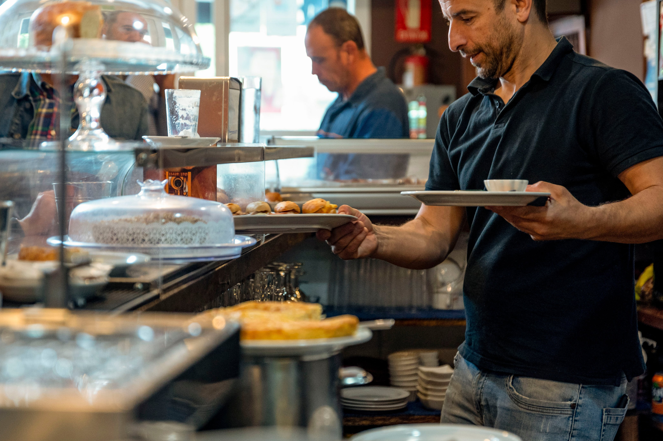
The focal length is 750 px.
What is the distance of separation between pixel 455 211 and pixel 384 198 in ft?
3.15

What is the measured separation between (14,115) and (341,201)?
53.0 inches

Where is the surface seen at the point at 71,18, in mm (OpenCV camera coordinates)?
(-406, -316, 1147)

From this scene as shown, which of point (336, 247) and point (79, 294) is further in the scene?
point (336, 247)

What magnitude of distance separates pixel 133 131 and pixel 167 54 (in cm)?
195

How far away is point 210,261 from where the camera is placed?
4.98ft

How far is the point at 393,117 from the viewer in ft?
12.6

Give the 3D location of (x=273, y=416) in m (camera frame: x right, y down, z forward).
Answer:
(-0.08, 0.26, 0.98)

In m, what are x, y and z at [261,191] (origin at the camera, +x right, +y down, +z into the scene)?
(-0.22, -0.09, 2.30)

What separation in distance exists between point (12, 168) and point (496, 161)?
1166 millimetres

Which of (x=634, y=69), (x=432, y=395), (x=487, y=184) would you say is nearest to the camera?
(x=487, y=184)

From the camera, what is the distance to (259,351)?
98 centimetres

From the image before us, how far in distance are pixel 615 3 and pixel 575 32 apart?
50 cm

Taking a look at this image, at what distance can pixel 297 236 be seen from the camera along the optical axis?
261cm

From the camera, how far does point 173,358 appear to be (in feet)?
2.63

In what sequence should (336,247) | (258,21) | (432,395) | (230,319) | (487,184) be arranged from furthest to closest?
(258,21), (432,395), (336,247), (487,184), (230,319)

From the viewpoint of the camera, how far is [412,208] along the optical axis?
3.14 metres

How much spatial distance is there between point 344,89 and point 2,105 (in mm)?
1968

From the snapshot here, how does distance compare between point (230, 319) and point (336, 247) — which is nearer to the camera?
point (230, 319)

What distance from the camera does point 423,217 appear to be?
2.19 m

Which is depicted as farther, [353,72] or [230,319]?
[353,72]

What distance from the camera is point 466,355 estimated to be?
197 cm

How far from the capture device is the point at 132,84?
3963 millimetres
